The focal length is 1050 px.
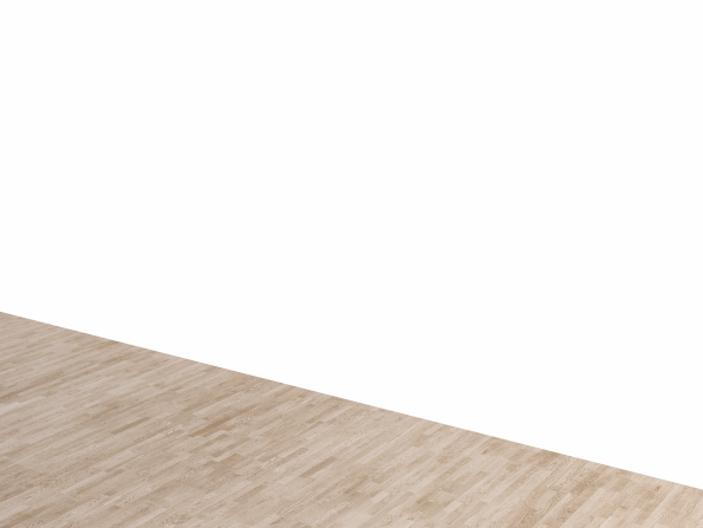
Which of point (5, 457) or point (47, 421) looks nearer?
point (5, 457)

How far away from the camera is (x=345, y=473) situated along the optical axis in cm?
356

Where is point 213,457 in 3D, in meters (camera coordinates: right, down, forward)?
(-0.48, 0.68, 3.65)

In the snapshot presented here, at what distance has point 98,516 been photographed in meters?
3.21

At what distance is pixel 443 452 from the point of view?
374 cm

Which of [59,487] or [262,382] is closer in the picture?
[59,487]

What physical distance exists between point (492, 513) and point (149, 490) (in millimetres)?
1093

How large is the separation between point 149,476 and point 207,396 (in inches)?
29.9

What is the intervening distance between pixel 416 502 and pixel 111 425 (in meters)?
1.24

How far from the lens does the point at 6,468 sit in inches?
139

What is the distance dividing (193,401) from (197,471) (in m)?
0.66

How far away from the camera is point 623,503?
3.39 metres

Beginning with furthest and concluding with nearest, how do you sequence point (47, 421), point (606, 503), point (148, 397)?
point (148, 397)
point (47, 421)
point (606, 503)

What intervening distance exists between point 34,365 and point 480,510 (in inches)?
86.5

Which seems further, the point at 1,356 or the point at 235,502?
the point at 1,356

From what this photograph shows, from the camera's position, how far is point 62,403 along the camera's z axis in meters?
4.12

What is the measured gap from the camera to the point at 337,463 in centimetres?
363

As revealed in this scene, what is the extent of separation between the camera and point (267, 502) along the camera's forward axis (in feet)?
10.9

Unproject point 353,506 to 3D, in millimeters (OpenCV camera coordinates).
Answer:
(5, 761, 3326)

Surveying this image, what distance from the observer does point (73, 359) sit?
463 cm

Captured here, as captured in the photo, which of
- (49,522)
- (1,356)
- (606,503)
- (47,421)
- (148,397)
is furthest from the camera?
(1,356)

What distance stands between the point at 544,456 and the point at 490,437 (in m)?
0.22

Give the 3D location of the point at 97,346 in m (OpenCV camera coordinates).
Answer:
(-1.19, 0.39, 4.82)
